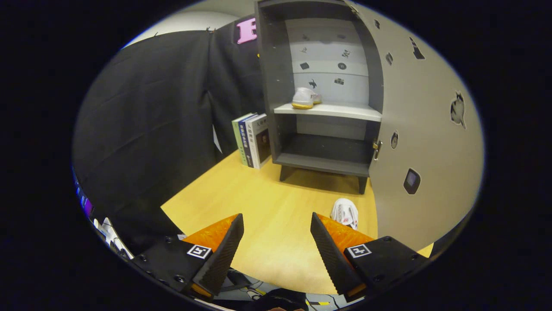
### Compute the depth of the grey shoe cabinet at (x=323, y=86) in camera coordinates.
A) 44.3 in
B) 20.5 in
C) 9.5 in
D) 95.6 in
B)

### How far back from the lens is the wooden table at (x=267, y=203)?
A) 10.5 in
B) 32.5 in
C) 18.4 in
C)

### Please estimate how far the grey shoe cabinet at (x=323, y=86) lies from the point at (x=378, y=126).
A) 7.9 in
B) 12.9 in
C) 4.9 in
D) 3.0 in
B)

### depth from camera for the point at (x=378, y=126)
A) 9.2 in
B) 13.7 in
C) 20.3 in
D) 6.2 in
B)

